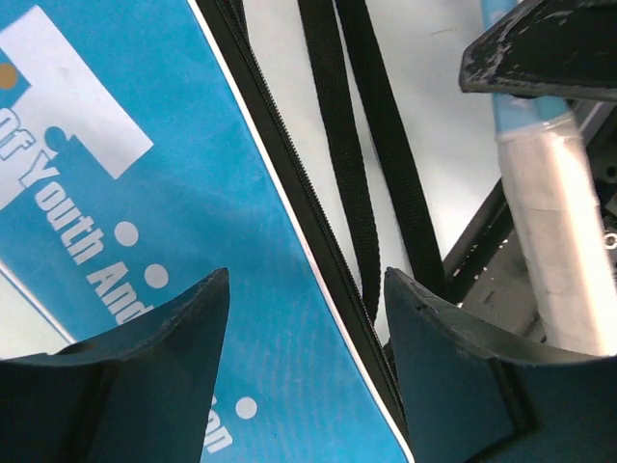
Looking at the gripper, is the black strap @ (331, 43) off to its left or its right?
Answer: right
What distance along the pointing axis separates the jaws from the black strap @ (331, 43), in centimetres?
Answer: 13.1
